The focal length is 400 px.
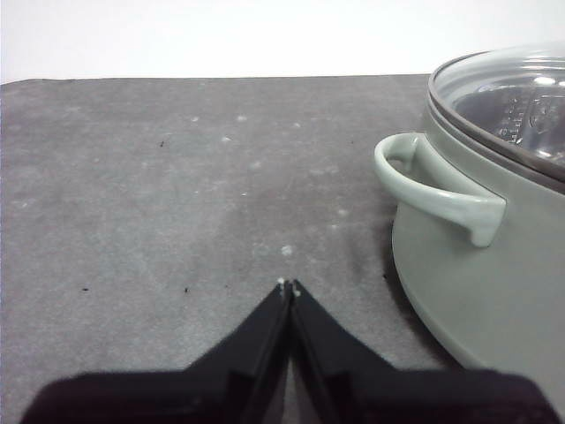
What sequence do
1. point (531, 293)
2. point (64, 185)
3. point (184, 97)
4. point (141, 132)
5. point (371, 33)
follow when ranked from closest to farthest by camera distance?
1. point (531, 293)
2. point (64, 185)
3. point (141, 132)
4. point (184, 97)
5. point (371, 33)

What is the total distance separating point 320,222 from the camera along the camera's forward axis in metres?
0.36

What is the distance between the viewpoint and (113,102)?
623mm

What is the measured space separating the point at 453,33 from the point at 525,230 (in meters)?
0.69

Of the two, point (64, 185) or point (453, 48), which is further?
point (453, 48)

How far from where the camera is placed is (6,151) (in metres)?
0.48

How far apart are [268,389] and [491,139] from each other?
139 millimetres

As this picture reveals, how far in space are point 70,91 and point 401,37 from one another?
0.58 meters

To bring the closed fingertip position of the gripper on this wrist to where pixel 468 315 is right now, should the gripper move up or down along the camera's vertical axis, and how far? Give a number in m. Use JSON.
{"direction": "down", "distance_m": 0.025}

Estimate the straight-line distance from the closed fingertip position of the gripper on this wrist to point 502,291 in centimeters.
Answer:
10.6

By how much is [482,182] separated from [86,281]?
0.893 feet

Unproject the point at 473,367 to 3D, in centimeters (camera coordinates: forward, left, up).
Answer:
(20.6, -9.4, -7.9)

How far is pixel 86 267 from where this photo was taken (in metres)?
0.31

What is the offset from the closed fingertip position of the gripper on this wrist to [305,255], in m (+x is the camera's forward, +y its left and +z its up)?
(0.190, -0.014, -0.008)

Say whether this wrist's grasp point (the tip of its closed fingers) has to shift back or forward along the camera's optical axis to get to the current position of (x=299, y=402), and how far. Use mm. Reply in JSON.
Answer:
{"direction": "back", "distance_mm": 20}

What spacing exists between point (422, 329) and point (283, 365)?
17.8cm

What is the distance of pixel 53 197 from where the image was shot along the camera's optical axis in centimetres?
39.3

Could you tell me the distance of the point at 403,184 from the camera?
0.18 metres

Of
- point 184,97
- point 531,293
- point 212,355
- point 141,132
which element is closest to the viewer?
point 212,355

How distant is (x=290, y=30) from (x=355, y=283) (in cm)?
55.4

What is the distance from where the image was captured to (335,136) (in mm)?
518

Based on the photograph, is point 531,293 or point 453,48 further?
point 453,48

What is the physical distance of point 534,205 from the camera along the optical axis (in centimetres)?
15.8

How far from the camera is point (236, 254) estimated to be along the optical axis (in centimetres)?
32.3

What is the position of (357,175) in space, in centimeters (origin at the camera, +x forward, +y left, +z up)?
(43.2, -7.4, 4.0)

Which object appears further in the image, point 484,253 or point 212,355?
point 484,253

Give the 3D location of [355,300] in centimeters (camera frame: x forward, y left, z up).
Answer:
(28.4, -4.7, -6.2)
